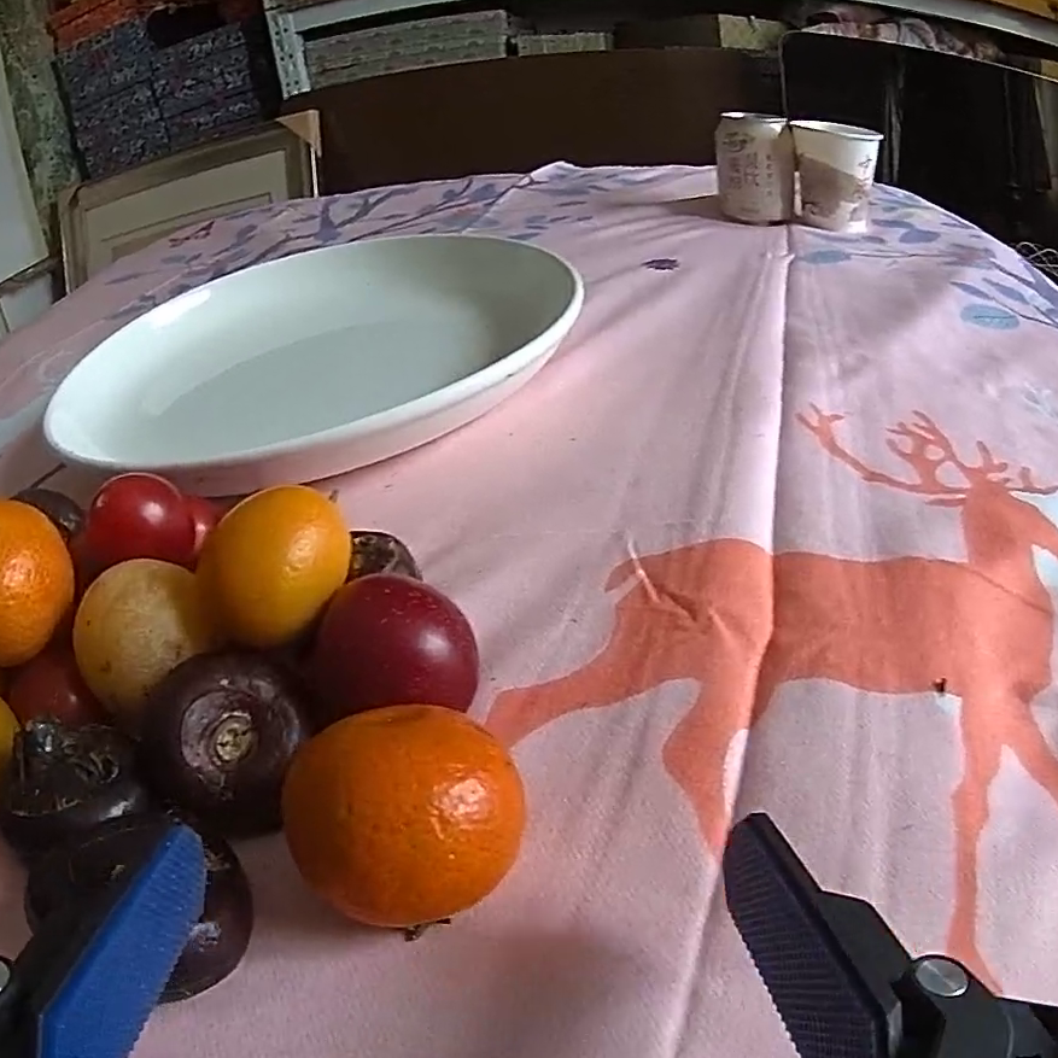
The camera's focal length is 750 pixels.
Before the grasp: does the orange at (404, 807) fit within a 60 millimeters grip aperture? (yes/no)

Yes

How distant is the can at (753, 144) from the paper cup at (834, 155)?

Roughly 64 millimeters.

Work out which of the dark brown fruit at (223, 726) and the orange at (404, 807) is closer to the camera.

The nearer one is the orange.

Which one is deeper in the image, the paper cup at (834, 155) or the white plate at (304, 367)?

I'd go with the paper cup.

